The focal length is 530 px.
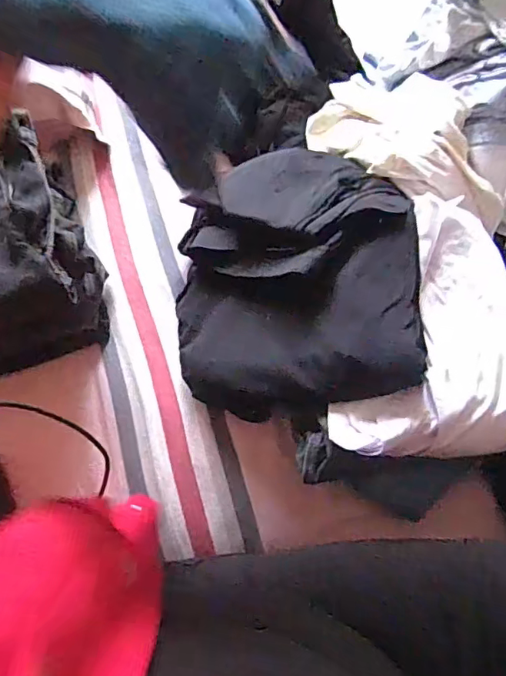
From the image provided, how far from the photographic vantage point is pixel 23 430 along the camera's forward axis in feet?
1.946

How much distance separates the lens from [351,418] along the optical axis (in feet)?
1.673

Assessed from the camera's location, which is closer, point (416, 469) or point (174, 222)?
point (416, 469)

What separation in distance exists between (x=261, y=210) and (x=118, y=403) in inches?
10.87

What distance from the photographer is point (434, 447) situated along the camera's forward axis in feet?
1.625

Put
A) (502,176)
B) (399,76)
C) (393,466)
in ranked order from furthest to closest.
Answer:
(399,76) > (502,176) > (393,466)

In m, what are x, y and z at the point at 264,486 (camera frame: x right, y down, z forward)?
(0.012, 0.162, 0.579)

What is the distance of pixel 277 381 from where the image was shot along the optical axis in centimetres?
53.6

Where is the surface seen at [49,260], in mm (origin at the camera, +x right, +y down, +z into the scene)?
(-197, -75, 514)

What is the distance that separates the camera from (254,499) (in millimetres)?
578

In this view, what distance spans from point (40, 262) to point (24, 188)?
0.089 metres

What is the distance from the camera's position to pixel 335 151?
2.290 feet

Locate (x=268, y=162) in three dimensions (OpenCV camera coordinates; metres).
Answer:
(0.019, -0.216, 0.651)

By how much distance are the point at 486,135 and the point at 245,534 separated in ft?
1.810

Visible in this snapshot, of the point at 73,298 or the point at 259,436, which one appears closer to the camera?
the point at 73,298

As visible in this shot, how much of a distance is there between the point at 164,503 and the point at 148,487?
0.085ft

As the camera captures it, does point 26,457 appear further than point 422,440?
Yes

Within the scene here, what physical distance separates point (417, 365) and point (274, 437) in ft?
0.586

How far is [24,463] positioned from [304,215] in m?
0.416

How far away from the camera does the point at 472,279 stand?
568 mm

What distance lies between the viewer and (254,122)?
747mm

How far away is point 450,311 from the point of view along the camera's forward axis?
0.545 m

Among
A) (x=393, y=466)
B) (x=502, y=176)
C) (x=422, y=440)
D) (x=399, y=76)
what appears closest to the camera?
(x=422, y=440)
